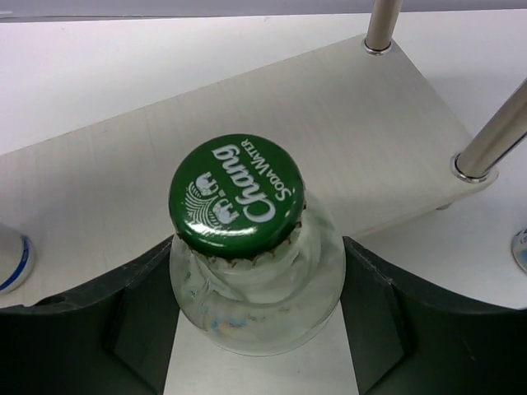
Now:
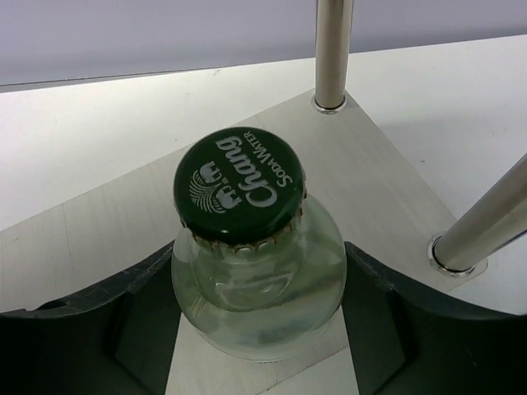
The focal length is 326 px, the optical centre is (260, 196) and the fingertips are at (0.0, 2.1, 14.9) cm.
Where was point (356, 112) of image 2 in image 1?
[399, 56]
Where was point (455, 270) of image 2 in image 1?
[472, 177]
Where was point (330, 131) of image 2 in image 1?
[376, 68]
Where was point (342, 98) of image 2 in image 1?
[388, 43]
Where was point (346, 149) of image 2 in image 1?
[388, 83]
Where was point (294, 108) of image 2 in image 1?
[346, 48]
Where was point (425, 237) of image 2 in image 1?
[449, 154]
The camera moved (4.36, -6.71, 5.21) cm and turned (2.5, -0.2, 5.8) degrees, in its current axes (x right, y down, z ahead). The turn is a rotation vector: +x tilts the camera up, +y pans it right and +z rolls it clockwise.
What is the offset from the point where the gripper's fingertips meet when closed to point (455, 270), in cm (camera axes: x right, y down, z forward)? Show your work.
Match in image 1: (472, 177)
Lens distortion: small
Corrected for the turn = (472, 177) rotated by (-2.5, 0.2, -5.8) degrees = (471, 170)
Parallax in y = 170 - 270 = -100 px
Pixels from centre = 170 - 196 = -26 px
Depth = (focal length * move down - pixels from centre * move ahead) / parallax = (326 * (-6.71) - (-26) * 5.21) / (-100) = (-2187.46 - (-135.46)) / (-100) = -2052 / (-100) = 20.5 cm
Right of the camera: about 12.4 cm
Down from the camera: about 4.7 cm
Offset = (right, down, depth) - fingertips = (12.4, 4.7, 20.5) - (0.0, 2.1, 14.9) = (12.4, 2.6, 5.6) cm
Between the fingers? no
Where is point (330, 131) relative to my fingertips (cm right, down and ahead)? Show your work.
Match in image 1: (376, 68)
Lens distortion: small
Corrected for the turn = (376, 68) rotated by (-2.5, 0.2, -5.8) degrees = (363, 73)
Parallax in y = 73 - 131 = -58 px
Pixels from centre = 73 - 196 = -123 px
Depth = (focal length * move down - pixels from centre * move ahead) / parallax = (326 * (-6.71) - (-123) * 5.21) / (-58) = (-2187.46 - (-640.83)) / (-58) = -1546.63 / (-58) = 26.7 cm
Right of the camera = (x - centre x) * depth / focal length = (330 - 260) * 26.7 / 326 = 5.7 cm
Down from the camera = (y - centre y) * depth / focal length = (131 - 196) * 26.7 / 326 = -5.3 cm
Offset = (right, down, depth) - fingertips = (5.7, -5.3, 26.7) - (0.0, 2.1, 14.9) = (5.7, -7.4, 11.8) cm
Between the fingers? no
